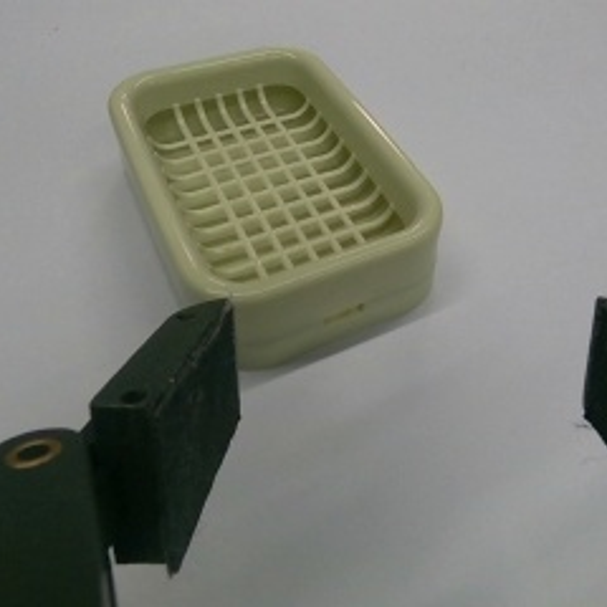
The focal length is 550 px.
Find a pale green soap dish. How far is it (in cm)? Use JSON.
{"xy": [292, 206], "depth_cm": 19.0}
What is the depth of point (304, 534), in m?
0.141
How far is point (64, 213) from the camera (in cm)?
20.6
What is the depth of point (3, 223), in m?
0.200
